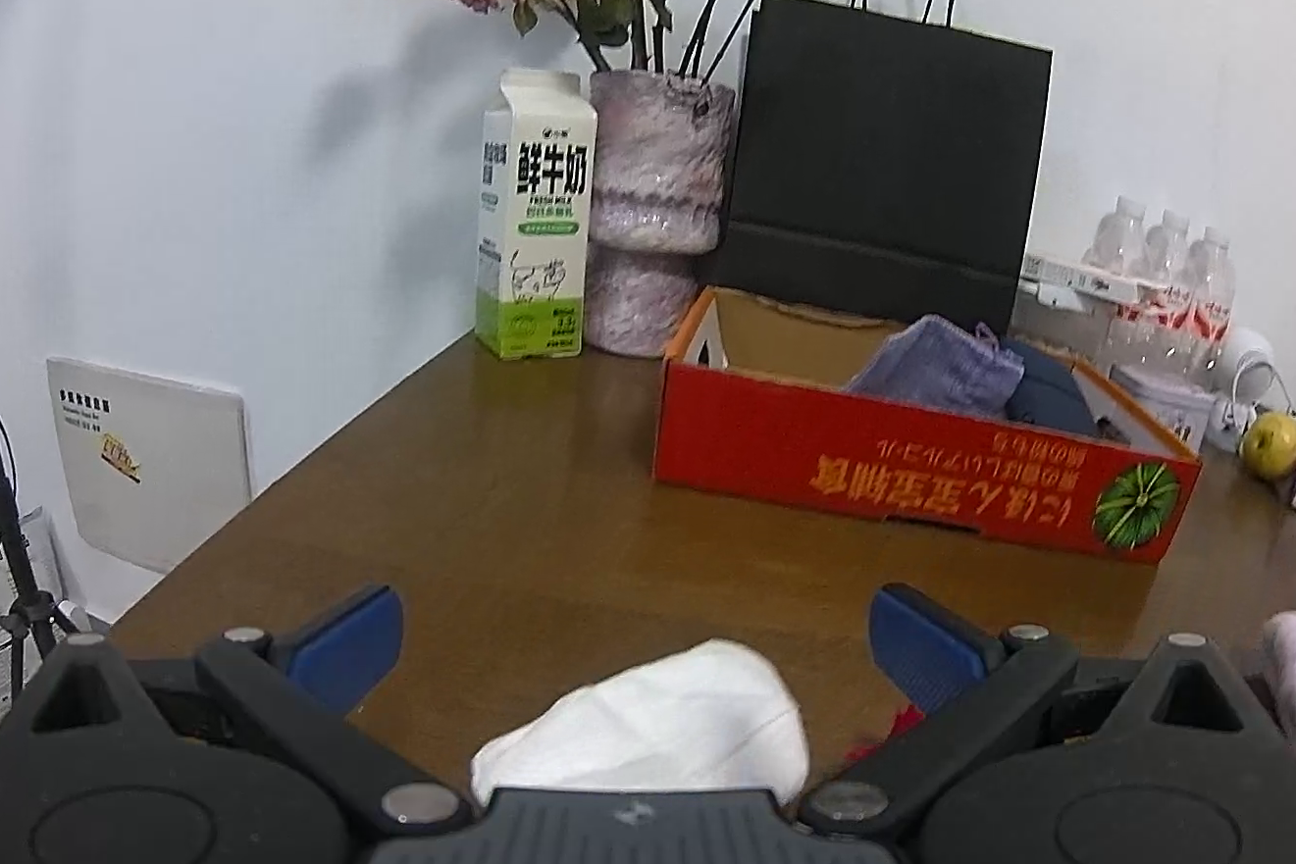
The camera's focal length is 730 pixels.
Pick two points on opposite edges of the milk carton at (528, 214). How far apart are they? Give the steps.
Physical size ~ 8.8 cm
Edges: (480, 211), (588, 218)
Size in pixels = sqrt((588 - 480)**2 + (218 - 211)**2) = 108 px
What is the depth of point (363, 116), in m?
0.702
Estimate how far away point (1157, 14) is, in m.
0.539
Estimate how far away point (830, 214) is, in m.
0.571
